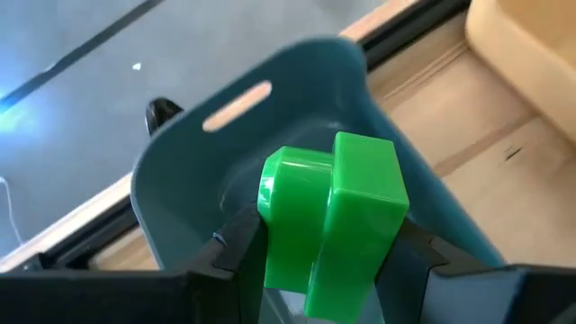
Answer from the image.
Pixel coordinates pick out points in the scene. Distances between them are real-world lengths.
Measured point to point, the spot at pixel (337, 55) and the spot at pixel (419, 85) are 8.9 centimetres apart.
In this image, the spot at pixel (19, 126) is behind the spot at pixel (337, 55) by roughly 123.1 centimetres.
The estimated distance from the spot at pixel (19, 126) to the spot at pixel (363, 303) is 187.5 centimetres.
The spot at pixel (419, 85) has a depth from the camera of 21.7 centimetres.
